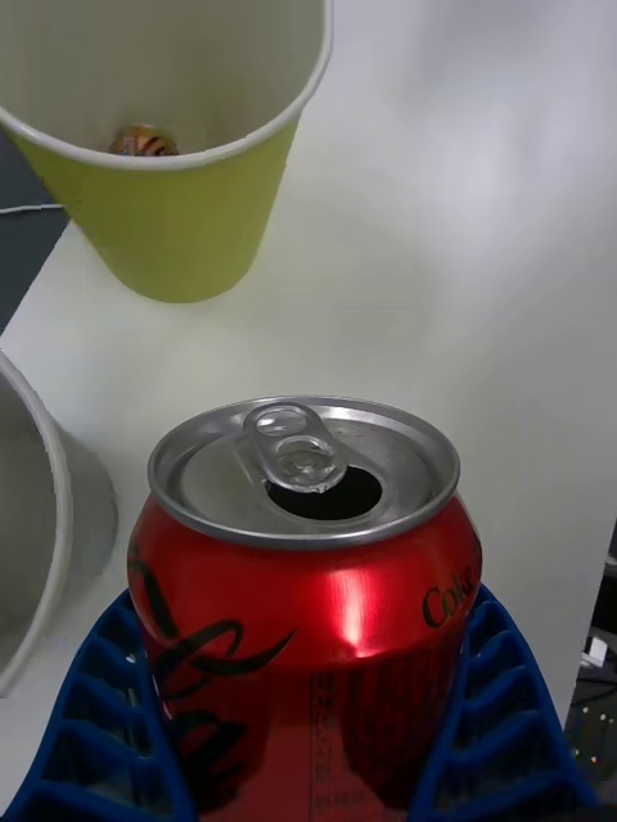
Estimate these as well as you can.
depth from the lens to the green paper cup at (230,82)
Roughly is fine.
0.42 m
